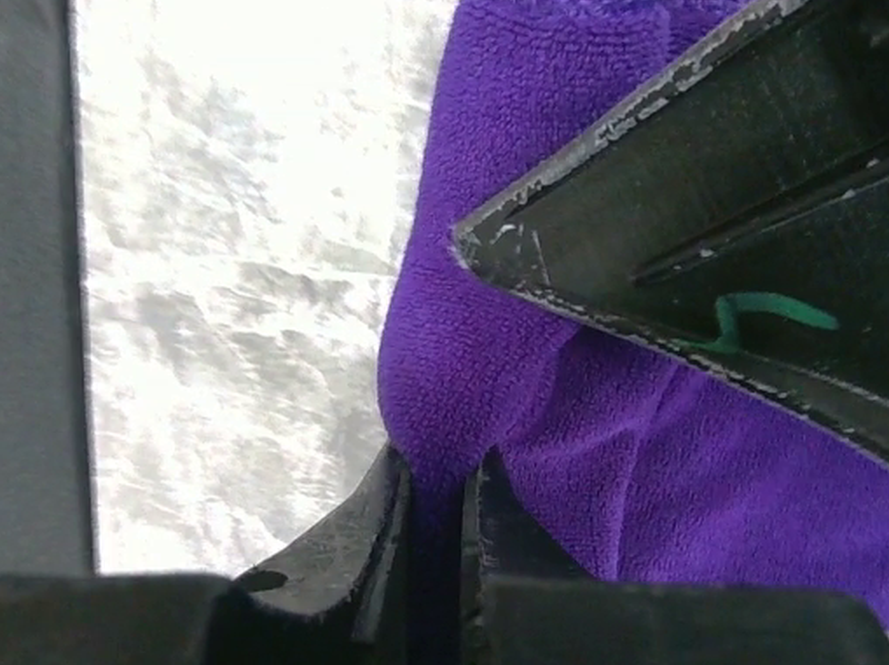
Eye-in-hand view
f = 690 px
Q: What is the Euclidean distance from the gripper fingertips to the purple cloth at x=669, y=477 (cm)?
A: About 5.7 cm
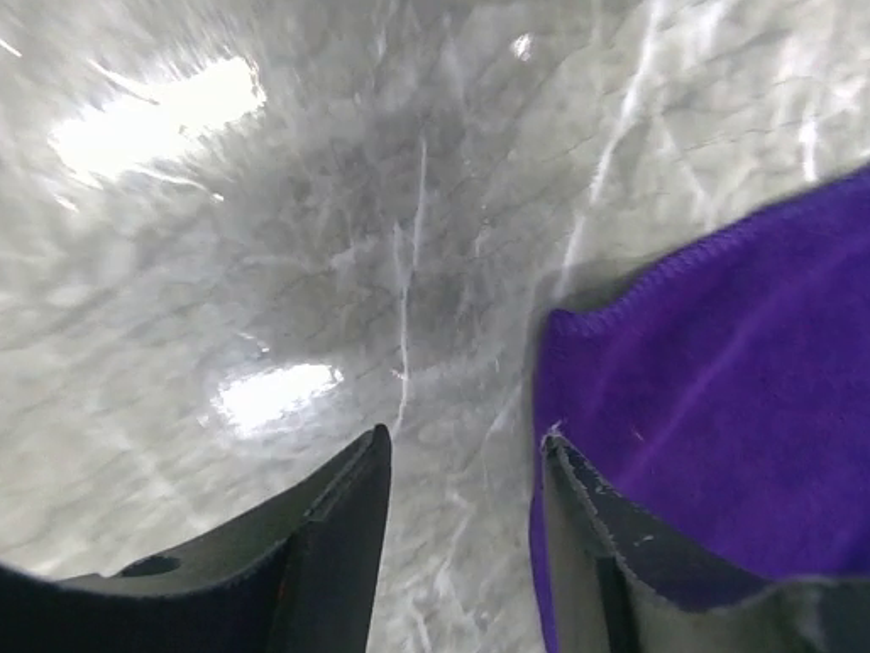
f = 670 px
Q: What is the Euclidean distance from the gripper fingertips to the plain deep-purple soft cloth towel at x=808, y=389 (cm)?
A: About 13.6 cm
